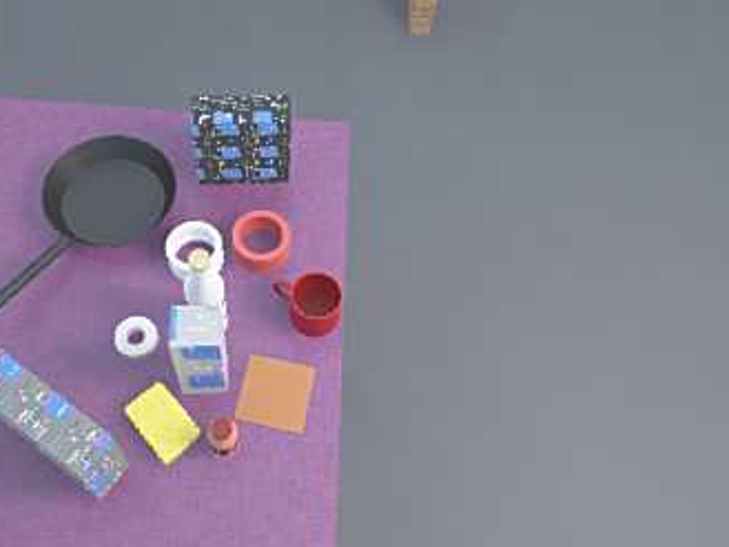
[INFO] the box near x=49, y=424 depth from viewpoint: 3.4 ft
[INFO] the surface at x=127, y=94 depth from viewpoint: 7.9 ft
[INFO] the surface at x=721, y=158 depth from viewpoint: 8.4 ft
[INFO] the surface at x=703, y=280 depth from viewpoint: 7.7 ft
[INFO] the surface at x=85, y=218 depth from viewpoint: 4.4 ft
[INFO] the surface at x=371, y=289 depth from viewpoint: 7.2 ft
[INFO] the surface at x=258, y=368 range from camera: 4.1 ft
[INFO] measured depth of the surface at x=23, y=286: 4.0 ft
